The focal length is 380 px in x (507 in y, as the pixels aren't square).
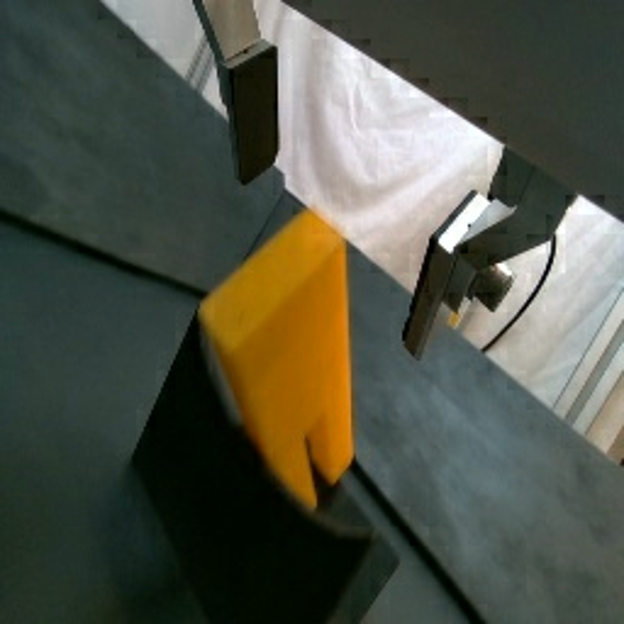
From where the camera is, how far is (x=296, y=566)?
14.8cm

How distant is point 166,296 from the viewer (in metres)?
0.415

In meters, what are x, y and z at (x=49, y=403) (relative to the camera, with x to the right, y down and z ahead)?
(-0.135, 0.035, 0.199)

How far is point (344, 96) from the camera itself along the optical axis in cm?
74.6

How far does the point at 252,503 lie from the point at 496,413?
0.336m

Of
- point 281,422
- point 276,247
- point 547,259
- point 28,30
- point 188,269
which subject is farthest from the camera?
point 547,259

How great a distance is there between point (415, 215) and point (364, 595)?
49.3 cm

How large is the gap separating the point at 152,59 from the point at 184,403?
1.233ft

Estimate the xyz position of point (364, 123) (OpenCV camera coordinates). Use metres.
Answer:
(0.113, -0.272, 0.719)

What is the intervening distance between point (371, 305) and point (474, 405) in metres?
0.152

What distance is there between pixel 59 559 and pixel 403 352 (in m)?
0.376

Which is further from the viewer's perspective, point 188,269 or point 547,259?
point 547,259

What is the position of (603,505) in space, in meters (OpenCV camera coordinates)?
(0.280, 0.135, 0.354)

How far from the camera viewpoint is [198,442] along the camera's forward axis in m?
0.184

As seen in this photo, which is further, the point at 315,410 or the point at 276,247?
the point at 315,410

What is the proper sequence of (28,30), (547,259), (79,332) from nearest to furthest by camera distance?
(79,332), (28,30), (547,259)

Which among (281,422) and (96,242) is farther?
(96,242)

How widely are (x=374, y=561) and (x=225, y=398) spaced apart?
0.397 ft

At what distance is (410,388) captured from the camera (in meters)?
0.425

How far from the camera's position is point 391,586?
0.272m

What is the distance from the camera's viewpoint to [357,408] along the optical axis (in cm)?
40.9

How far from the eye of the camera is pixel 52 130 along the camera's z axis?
337 mm

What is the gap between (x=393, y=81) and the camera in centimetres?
71.5
